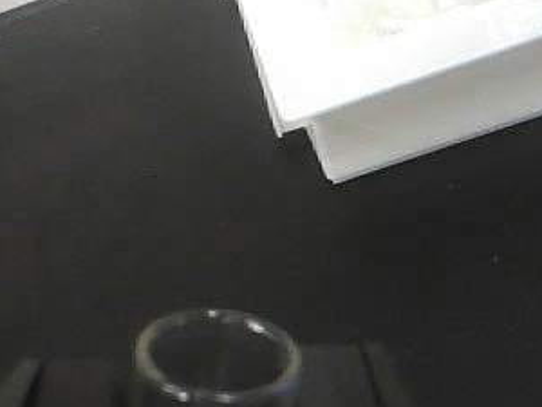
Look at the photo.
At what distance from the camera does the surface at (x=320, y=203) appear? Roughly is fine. 37 centimetres
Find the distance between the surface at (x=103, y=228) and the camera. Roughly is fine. 39 centimetres
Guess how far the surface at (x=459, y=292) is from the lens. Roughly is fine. 31 centimetres
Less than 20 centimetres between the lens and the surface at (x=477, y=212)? no
